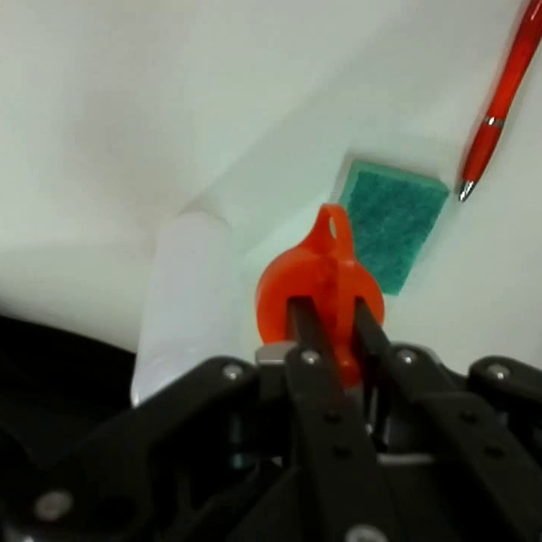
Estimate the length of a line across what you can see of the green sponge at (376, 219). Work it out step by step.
Physical size: about 6.3 cm
Edge pixels: (340, 203), (423, 242)
Apparent size = sqrt((423 - 340)^2 + (242 - 203)^2) = 92 px
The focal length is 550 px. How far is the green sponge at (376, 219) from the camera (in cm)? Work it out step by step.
Depth = focal length * physical size / apparent size = 550 * 6.3 / 92 = 37.7 cm
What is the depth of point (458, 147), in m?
0.346
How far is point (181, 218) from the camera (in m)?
0.362
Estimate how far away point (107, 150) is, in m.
0.341
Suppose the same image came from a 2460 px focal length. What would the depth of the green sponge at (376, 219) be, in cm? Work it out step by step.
Depth = focal length * physical size / apparent size = 2460 * 6.3 / 92 = 168.5 cm
